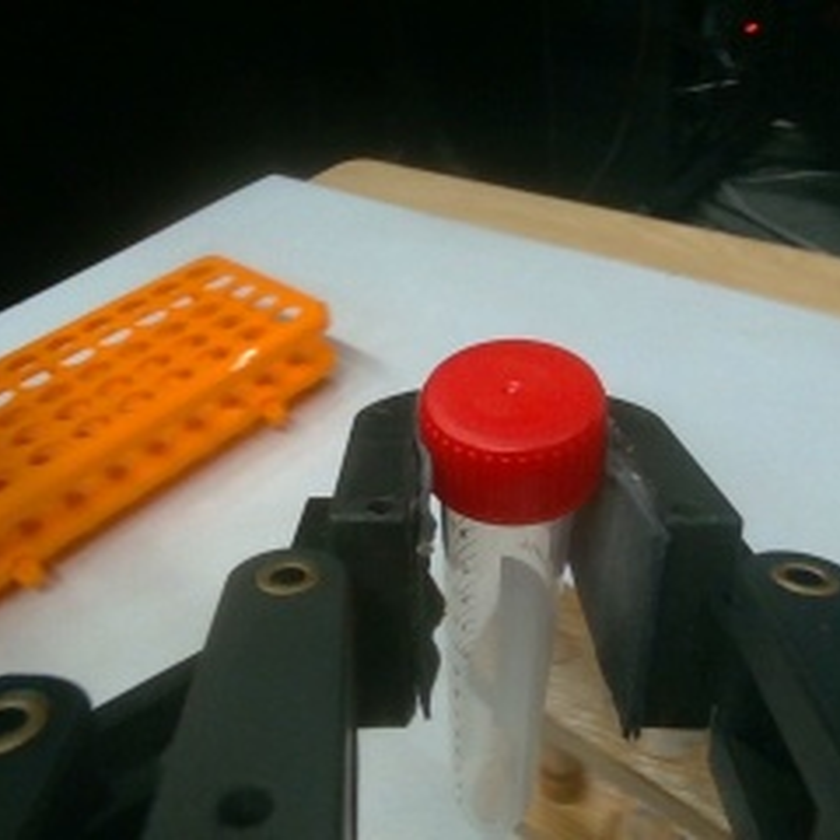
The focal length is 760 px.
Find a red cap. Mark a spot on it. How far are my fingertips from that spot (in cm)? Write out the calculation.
Where the fingertips would meet: at (485, 463), depth ≈ 11.2 cm
Red cap: at (512, 411), depth ≈ 7.6 cm
Ahead = object depth - fingertip depth = 7.6 - 11.2 = -3.6 cm
Right of the fingertips ≈ 0.0 cm
Down from the fingertips ≈ -0.7 cm
Total distance = √(ahead² + right² + down²) = √((-3.6)² + 0.0² + (-0.7)²) = 3.7 cm
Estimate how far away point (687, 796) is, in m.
0.151
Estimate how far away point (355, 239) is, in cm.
56.6
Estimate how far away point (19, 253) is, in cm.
108.9
